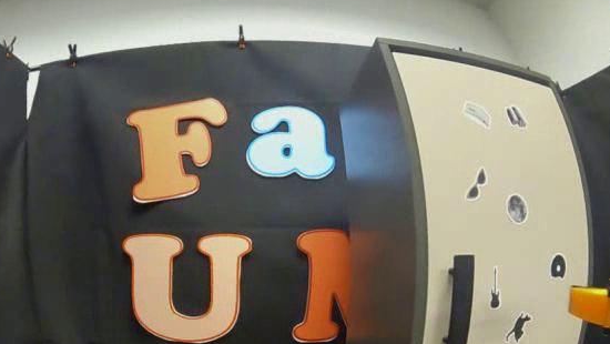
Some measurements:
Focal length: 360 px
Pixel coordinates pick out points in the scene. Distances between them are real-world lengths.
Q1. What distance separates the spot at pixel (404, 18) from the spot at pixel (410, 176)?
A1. roughly 150.9 centimetres

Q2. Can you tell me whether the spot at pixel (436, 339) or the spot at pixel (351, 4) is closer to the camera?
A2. The spot at pixel (436, 339) is nearer the lens.

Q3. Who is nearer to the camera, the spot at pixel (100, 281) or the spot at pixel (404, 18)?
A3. The spot at pixel (100, 281) is closer.

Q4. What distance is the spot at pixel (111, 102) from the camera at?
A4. I'd say 97.2 centimetres.

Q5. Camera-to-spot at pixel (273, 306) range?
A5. Approximately 80.6 centimetres.

